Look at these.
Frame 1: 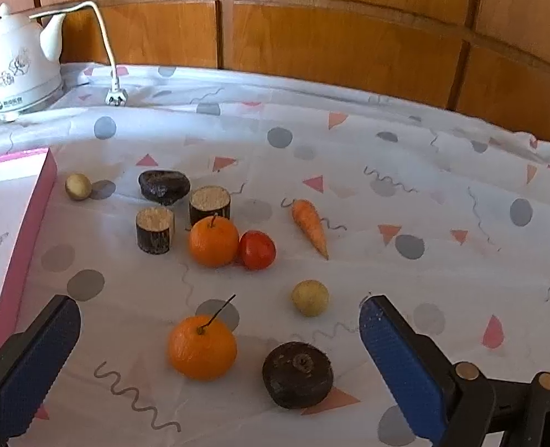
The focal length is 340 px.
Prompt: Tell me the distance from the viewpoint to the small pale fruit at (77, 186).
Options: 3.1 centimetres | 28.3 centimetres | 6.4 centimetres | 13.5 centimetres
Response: 28.3 centimetres

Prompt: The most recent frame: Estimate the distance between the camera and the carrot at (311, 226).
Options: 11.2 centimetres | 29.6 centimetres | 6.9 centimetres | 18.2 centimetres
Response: 29.6 centimetres

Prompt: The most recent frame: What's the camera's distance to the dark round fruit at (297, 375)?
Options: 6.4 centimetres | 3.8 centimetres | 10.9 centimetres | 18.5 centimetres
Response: 18.5 centimetres

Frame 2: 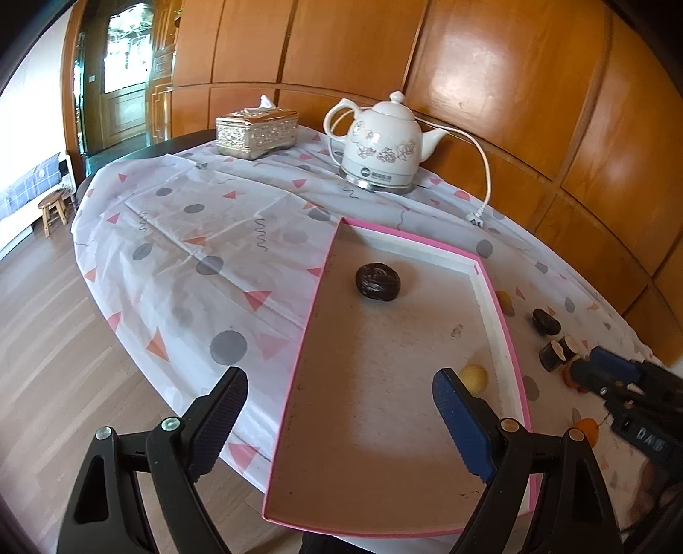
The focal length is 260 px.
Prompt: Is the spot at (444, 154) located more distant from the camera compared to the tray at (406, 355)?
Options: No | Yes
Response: Yes

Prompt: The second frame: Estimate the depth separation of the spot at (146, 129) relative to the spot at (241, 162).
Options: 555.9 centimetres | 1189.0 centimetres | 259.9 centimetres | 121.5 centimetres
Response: 121.5 centimetres

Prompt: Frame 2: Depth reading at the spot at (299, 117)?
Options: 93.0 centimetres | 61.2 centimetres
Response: 61.2 centimetres

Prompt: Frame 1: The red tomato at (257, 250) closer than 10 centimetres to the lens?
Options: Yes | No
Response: No

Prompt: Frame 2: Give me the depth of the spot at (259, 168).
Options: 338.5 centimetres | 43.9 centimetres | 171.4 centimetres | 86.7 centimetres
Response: 43.9 centimetres

